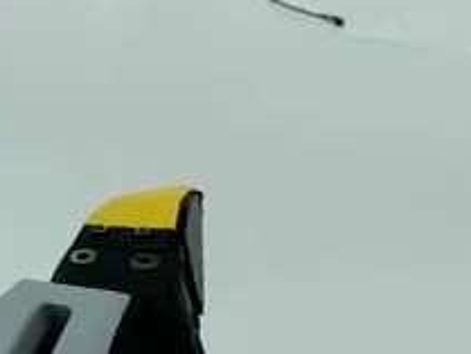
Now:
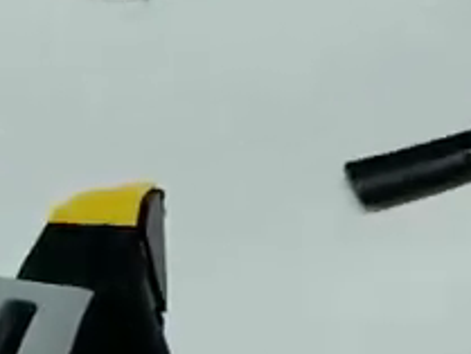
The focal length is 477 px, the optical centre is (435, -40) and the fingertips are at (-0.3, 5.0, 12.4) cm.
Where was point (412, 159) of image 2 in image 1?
out of view
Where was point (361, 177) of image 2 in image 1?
out of view
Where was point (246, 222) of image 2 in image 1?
[394, 229]
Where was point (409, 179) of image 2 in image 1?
out of view
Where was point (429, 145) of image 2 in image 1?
out of view
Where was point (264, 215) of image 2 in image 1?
[413, 228]
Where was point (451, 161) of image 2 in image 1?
out of view
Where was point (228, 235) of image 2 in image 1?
[374, 235]
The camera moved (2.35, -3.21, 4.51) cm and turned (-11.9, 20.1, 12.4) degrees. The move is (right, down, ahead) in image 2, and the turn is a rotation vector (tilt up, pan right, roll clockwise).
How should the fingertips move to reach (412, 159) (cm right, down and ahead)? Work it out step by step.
In image 1: out of view, so can't triangulate
Estimated depth: about 30.9 cm
Right of the camera: about -1.6 cm
Down from the camera: about 13.7 cm
From the fingertips = (right, down, depth) - fingertips = (-1.6, 13.7, 30.9) - (-0.3, 5.0, 12.4) = (-1.3, 8.7, 18.5) cm
If I closed now, would that point be between the fingertips? no
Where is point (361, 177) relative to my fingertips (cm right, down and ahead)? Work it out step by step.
In image 1: out of view, so can't triangulate
Estimated depth: about 28.8 cm
Right of the camera: about -4.8 cm
Down from the camera: about 14.2 cm
From the fingertips = (right, down, depth) - fingertips = (-4.8, 14.2, 28.8) - (-0.3, 5.0, 12.4) = (-4.5, 9.2, 16.4) cm
If I closed now, would that point be between the fingertips? no
